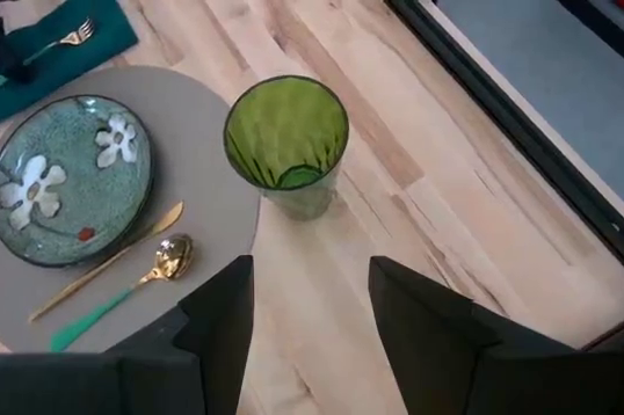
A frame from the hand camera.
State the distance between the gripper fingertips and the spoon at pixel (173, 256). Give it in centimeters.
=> around 31.9 centimeters
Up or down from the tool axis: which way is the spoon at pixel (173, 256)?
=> down
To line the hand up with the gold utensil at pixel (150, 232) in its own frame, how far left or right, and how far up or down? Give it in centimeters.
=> left: 16.3 centimeters and down: 12.1 centimeters
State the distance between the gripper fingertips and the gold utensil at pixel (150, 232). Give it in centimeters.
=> around 36.3 centimeters
